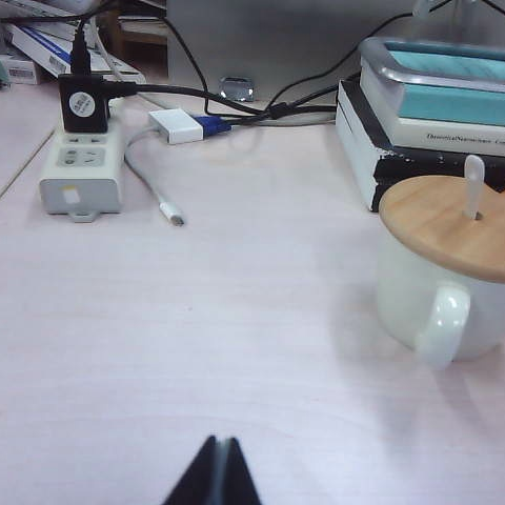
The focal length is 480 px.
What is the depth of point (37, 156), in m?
0.451
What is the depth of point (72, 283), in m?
0.315
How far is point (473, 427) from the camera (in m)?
0.256
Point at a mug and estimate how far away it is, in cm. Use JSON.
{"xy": [447, 315], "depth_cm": 23.1}
